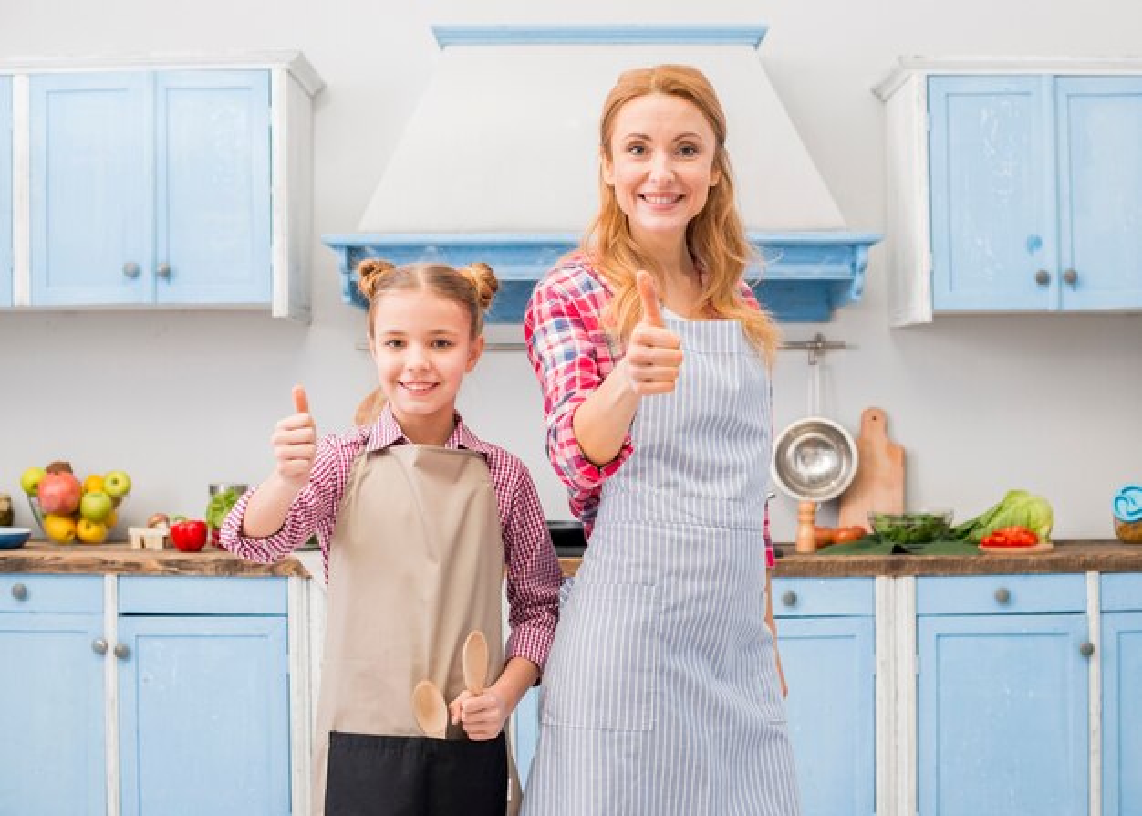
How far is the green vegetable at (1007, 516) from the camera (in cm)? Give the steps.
Edge pixels: (952, 528), (1053, 525)
Real size ≈ 27.4 cm
Size in pixels = sqrt((1053 - 952)^2 + (528 - 525)^2) = 101 px
Focal length ≈ 1290 px
Distance from the camera = focal length * real size / size in pixels = 1290 * 27.4 / 101 = 350.0 cm
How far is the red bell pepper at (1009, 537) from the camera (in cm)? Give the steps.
Edge pixels: (980, 541), (1040, 540)
Real size ≈ 15.6 cm
Size in pixels = sqrt((1040 - 980)^2 + (541 - 540)^2) = 60 px
Distance from the camera = focal length * real size / size in pixels = 1290 * 15.6 / 60 = 335.4 cm
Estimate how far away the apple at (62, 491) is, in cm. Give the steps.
Edge pixels: (37, 493), (82, 493)
Real size ≈ 12.7 cm
Size in pixels = 82 - 37 = 45 px
Distance from the camera = focal length * real size / size in pixels = 1290 * 12.7 / 45 = 364.1 cm
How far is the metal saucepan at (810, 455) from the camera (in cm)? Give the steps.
Edge pixels: (816, 416), (816, 503)
Real size ≈ 25.8 cm
Size in pixels = 503 - 416 = 87 px
Distance from the camera = focal length * real size / size in pixels = 1290 * 25.8 / 87 = 382.6 cm
